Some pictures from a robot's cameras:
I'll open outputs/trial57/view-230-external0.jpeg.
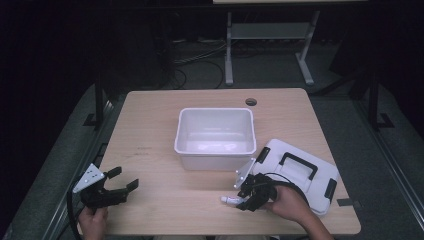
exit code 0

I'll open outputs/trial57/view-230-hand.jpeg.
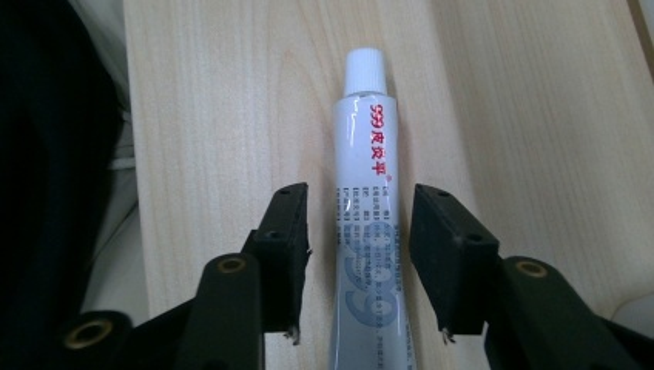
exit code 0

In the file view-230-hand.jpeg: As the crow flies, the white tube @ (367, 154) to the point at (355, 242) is 2.7 centimetres.
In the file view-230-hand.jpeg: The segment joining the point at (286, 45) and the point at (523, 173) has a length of 10.1 centimetres.
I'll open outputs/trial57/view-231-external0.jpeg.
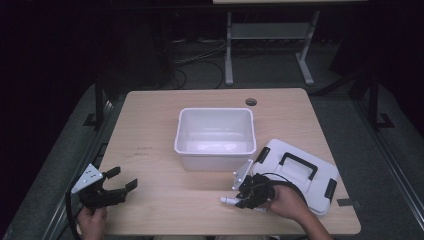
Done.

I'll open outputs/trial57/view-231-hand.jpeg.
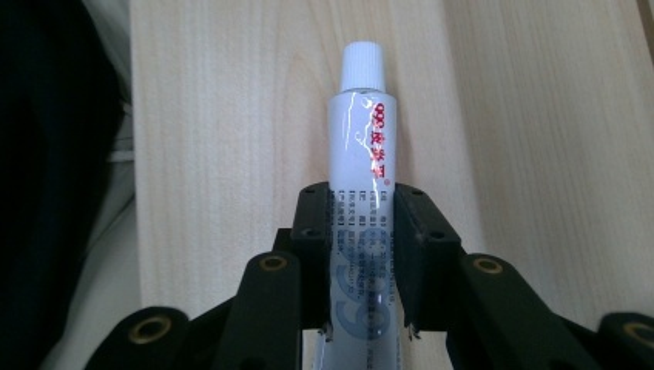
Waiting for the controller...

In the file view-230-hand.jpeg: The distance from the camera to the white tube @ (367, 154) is 10.5 centimetres.
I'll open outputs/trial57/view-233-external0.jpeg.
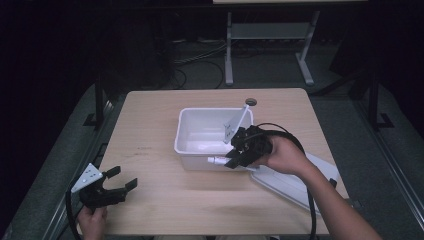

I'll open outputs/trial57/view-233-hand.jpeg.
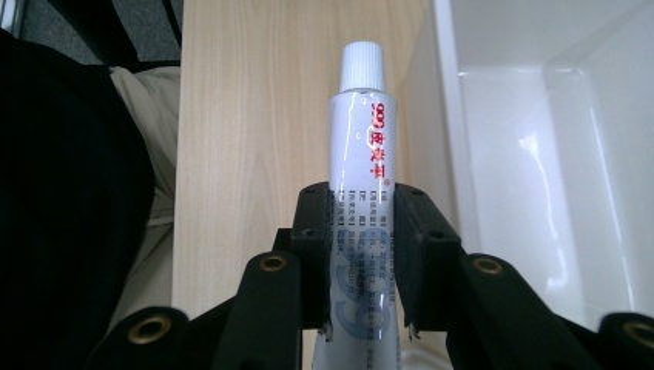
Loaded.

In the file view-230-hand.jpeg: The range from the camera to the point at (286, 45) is 13.3 centimetres.
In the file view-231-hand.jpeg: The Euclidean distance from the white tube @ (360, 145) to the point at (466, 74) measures 6.3 centimetres.
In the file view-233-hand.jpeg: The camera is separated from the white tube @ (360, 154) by 10.1 centimetres.
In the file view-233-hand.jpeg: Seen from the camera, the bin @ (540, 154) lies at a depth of 27.4 centimetres.
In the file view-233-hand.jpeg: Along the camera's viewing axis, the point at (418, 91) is 24.8 centimetres out.
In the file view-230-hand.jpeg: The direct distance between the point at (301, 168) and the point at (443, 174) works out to 5.2 centimetres.
